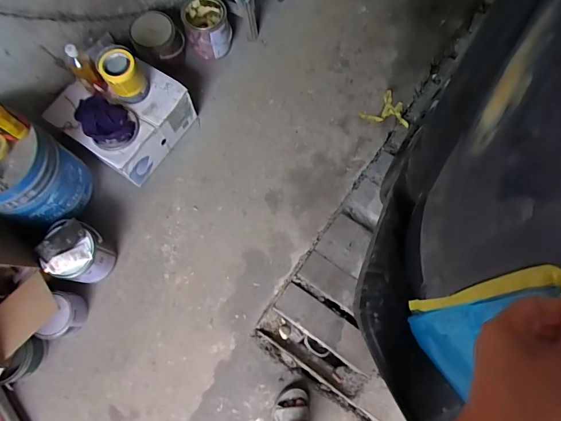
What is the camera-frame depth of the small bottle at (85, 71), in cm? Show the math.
Edge pixels: (67, 43), (102, 93)
True span across the line of sight ≈ 17.7 cm
Apparent span = √((102 - 67)² + (93 - 43)²) = 61 px
Focal length ≈ 370 px
Distance from the camera = focal length · true span / apparent span = 370 · 17.7 / 61 = 107.4 cm
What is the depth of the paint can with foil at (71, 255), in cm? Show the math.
Edge pixels: (36, 252), (115, 252)
True span across the line of sight ≈ 22.3 cm
Apparent span = 115 - 36 = 79 px
Distance from the camera = focal length · true span / apparent span = 370 · 22.3 / 79 = 104.4 cm
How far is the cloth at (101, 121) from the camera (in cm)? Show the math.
Edge pixels: (74, 118), (130, 118)
True span across the line of sight ≈ 16.9 cm
Apparent span = 130 - 74 = 56 px
Distance from the camera = focal length · true span / apparent span = 370 · 16.9 / 56 = 111.7 cm
